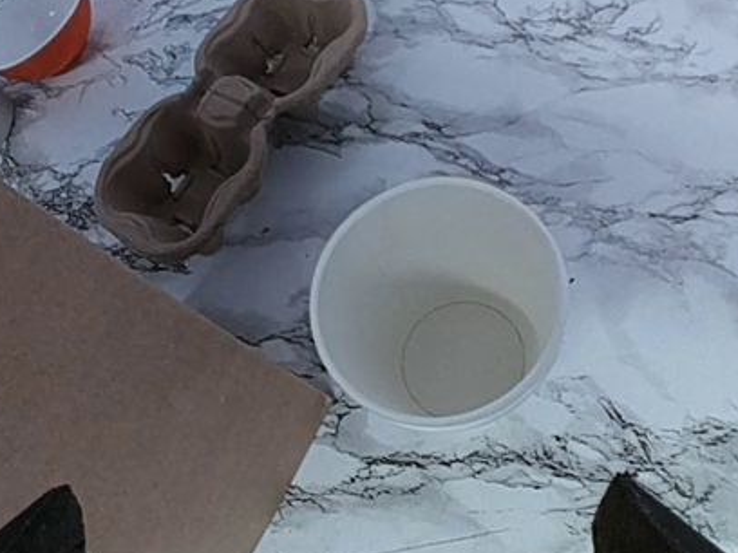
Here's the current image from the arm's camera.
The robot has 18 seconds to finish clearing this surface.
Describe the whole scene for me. An open white cup stands on a white surface with dark marble-like veins. A brown pulp carrier lies above and to its left, and the corner of a flat brown sheet comes in from the left. Part of an orange container shows in the top left corner, and dark gripper tips show at the bottom corners.
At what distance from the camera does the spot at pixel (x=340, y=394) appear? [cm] ~33.5 centimetres.
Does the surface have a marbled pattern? Yes, it does.
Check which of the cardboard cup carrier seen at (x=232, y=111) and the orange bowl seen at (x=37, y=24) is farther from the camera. The orange bowl.
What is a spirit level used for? Checking whether a surface is level or upright
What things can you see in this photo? There is a white cup, a brown molded pulp carrier, a flat brown sheet, part of an orange container with a white inside, and dark gripper tips, over a marbled surface.
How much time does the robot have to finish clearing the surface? The robot has 18 seconds to finish.
